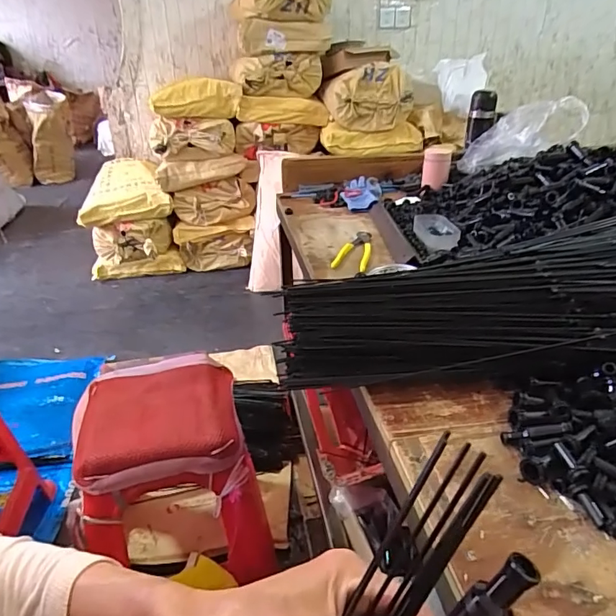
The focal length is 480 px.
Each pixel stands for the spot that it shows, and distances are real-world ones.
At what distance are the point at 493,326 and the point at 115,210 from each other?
2031 mm

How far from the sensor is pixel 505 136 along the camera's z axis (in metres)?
1.074

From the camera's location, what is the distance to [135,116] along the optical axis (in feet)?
8.005

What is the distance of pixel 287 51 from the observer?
6.634ft

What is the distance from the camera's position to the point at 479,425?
505mm

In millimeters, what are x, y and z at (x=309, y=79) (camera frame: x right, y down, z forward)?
(7, -996, 2086)

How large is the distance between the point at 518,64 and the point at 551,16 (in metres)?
0.229

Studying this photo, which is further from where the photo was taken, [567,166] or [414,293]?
[567,166]

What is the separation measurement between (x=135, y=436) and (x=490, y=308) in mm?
641

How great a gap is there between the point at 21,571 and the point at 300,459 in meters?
1.110

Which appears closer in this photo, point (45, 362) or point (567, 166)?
point (567, 166)

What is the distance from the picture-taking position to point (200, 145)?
214.1cm

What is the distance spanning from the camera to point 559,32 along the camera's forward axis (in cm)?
236.2

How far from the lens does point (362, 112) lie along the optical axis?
2028 mm

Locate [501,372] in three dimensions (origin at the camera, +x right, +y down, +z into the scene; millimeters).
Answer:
(218, 73, 541)

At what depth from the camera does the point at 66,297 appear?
83.60 inches

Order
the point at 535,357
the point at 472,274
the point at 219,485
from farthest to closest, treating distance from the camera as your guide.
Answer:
1. the point at 219,485
2. the point at 472,274
3. the point at 535,357

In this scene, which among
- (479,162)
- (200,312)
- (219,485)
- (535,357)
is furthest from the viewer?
(200,312)

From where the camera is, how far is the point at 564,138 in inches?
39.01

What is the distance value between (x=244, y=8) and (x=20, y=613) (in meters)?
2.298

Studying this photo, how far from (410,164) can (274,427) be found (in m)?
0.813

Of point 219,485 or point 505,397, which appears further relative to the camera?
point 219,485

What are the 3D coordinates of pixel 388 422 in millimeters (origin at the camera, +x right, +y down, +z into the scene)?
(86, 122, 512)
